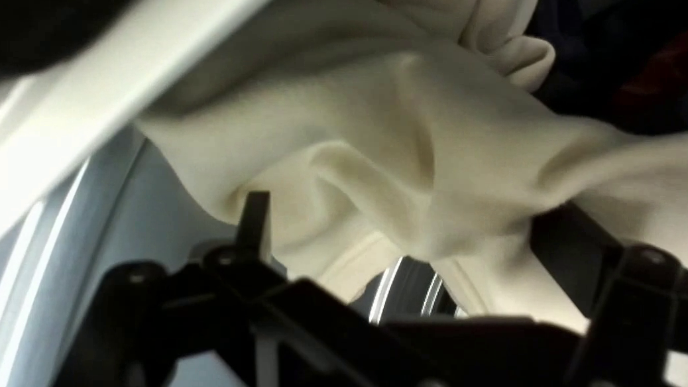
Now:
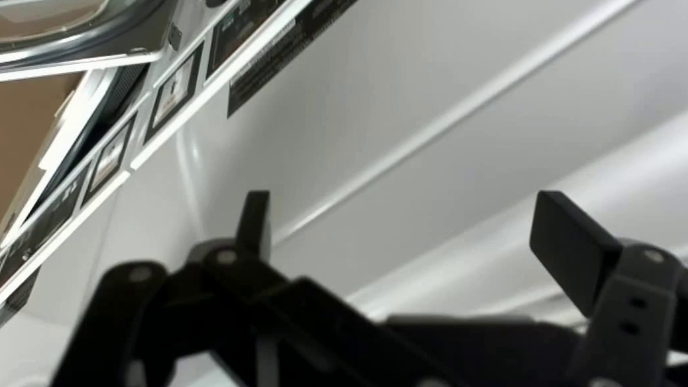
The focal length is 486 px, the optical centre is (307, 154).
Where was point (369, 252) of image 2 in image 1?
out of view
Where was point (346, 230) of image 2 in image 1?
out of view
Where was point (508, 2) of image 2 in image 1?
out of view
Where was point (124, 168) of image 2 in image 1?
out of view
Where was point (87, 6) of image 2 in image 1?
out of view
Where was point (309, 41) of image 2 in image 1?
out of view
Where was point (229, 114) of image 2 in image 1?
out of view
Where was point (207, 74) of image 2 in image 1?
out of view
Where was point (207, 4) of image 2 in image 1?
out of view
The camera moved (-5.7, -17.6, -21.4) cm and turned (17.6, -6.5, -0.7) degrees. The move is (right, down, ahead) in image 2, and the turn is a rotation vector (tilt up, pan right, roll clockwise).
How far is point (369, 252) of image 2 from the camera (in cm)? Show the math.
Match in image 1: out of view, so can't triangulate
Depth ≈ 25.9 cm
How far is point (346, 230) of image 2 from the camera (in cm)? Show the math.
Match in image 1: out of view, so can't triangulate
Depth ≈ 28.1 cm
